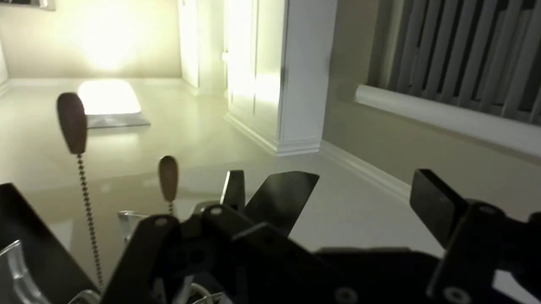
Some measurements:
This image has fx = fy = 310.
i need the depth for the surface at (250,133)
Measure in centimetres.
228 centimetres

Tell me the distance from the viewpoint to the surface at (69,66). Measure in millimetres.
3552 millimetres

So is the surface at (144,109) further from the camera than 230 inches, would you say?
Nope

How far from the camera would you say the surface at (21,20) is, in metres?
3.23 metres

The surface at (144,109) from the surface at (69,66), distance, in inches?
60 inches

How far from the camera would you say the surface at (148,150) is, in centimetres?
191 centimetres

